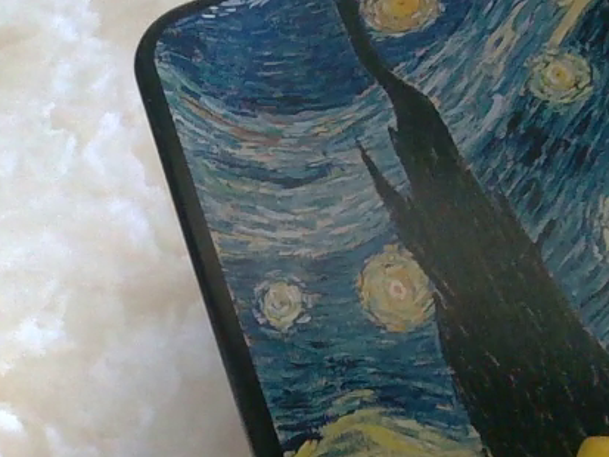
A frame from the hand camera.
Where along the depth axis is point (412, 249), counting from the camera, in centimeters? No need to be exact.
11 centimeters

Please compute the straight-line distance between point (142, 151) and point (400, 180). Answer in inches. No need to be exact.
5 inches

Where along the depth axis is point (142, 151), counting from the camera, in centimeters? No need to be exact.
22 centimeters

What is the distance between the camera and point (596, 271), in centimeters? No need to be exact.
10 centimeters

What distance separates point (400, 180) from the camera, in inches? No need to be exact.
4 inches

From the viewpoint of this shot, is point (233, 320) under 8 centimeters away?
No

